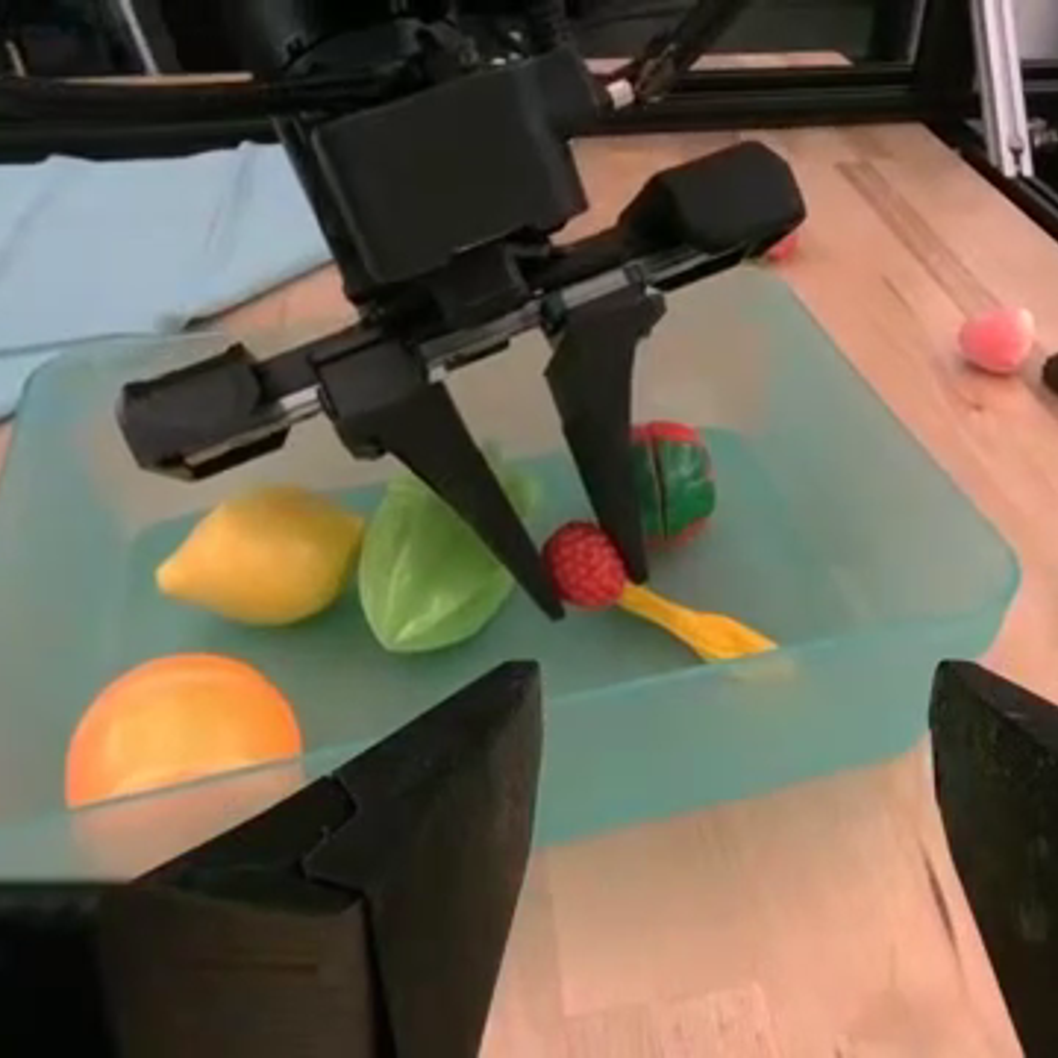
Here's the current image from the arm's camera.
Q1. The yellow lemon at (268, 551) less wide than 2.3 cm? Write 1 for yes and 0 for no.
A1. 0

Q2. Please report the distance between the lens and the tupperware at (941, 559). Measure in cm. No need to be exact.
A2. 28

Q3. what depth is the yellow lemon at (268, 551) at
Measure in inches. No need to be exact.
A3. 11

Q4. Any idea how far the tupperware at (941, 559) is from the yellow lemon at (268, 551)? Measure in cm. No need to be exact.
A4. 20

